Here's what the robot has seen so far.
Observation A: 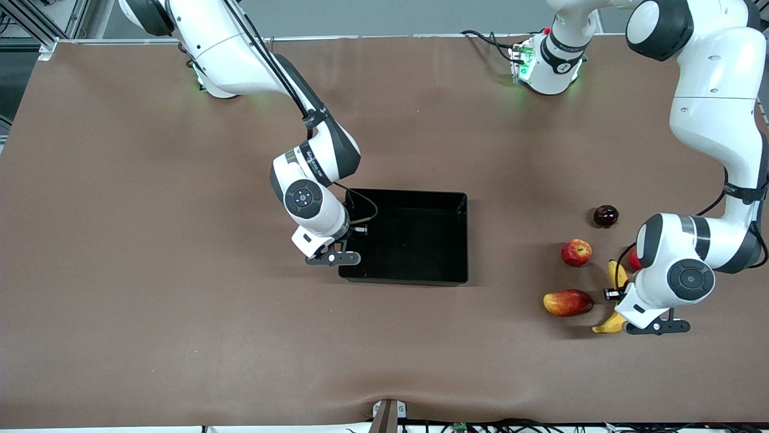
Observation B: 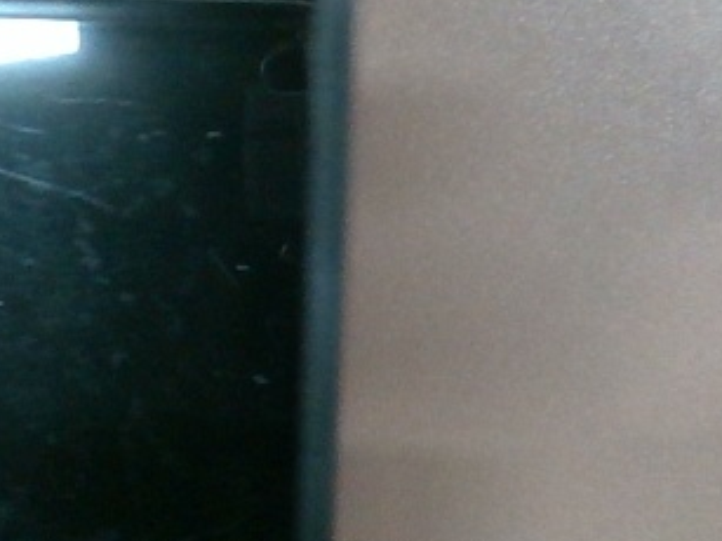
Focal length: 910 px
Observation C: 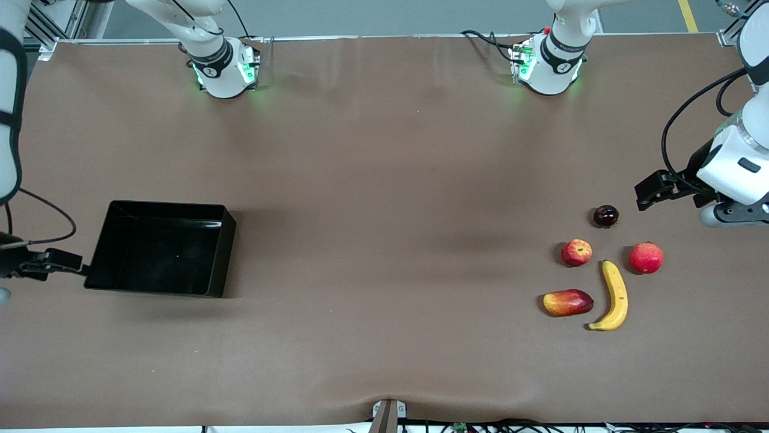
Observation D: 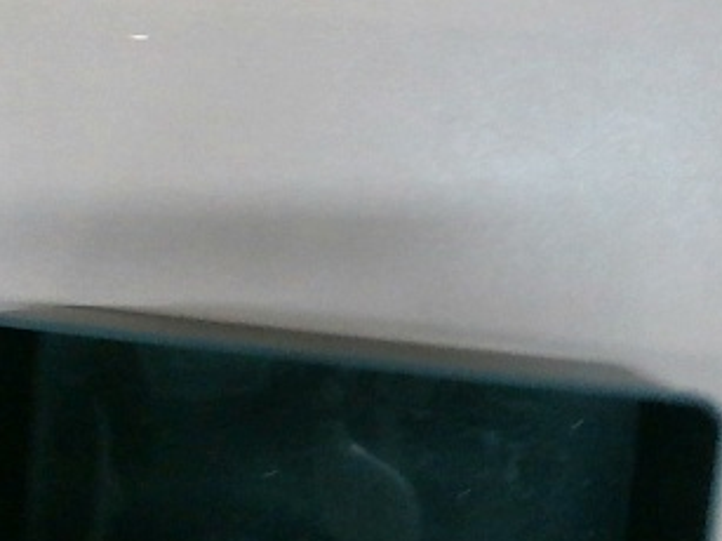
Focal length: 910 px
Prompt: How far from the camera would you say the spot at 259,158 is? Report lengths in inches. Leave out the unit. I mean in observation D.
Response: 18.0

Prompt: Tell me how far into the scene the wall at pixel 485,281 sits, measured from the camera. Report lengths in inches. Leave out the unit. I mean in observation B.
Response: 8.2

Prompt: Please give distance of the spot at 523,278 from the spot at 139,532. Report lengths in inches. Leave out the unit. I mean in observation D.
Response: 9.3

